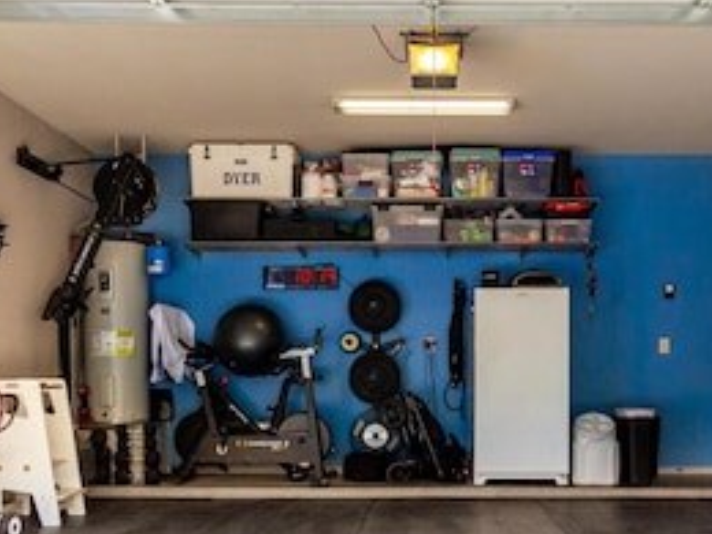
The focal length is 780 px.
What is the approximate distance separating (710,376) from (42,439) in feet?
18.0

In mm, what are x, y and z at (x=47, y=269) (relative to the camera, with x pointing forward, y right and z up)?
(6590, -2428, -70)

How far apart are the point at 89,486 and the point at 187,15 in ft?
12.7

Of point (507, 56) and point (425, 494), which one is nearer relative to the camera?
point (507, 56)

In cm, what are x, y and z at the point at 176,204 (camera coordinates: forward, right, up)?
(751, -160, 52)

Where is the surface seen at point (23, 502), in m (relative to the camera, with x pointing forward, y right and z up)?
(5.08, -2.11, -1.53)

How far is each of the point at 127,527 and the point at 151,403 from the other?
223 centimetres

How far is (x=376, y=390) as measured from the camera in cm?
687

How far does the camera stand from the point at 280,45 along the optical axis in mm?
4893

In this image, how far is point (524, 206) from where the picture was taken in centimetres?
667

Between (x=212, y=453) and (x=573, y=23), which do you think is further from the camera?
(x=212, y=453)

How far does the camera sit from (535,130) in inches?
254

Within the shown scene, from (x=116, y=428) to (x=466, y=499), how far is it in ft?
9.87

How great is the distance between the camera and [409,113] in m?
6.00

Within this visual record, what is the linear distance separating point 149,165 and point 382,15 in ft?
12.5

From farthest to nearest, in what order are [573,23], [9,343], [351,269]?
[351,269] → [9,343] → [573,23]

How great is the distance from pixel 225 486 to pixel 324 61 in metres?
3.35

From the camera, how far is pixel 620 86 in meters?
5.44

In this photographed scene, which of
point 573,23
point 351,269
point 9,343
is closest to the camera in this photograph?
point 573,23

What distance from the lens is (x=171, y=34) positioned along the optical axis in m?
4.81

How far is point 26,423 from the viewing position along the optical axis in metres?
5.03

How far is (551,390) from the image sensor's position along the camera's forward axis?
630 cm

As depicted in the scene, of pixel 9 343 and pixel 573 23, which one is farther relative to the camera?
pixel 9 343
